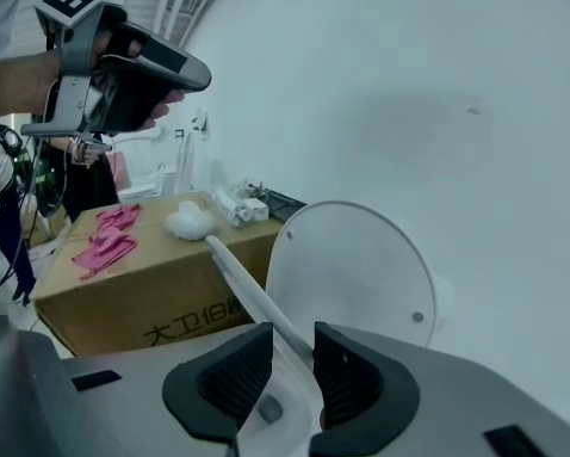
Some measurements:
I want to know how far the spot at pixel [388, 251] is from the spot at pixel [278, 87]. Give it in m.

0.724 meters

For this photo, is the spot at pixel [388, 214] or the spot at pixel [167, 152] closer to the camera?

the spot at pixel [388, 214]

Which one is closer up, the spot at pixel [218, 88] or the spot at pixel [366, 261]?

the spot at pixel [366, 261]

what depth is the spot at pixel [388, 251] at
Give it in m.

0.226 meters

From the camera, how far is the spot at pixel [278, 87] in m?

0.616 meters

